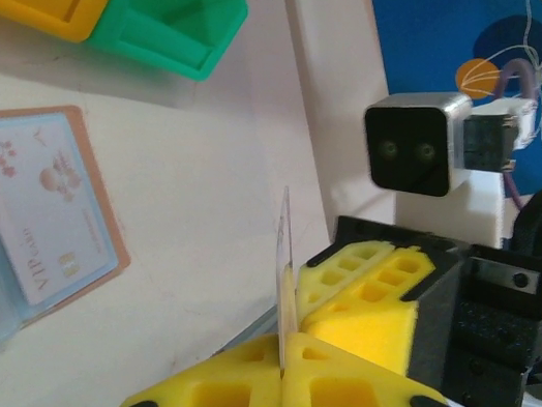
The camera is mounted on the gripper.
Input: Depth check: which is nearer the camera, pixel column 308, row 356 or the vip card at column 36, row 220?
Output: Pixel column 308, row 356.
Input: depth from camera for the table at column 215, row 215
Measure in inches.
Output: 14.6 inches.
Input: Determine whether pixel column 525, row 245 is located at a distance greater than 20 inches from the camera. Yes or no?
Output: No.
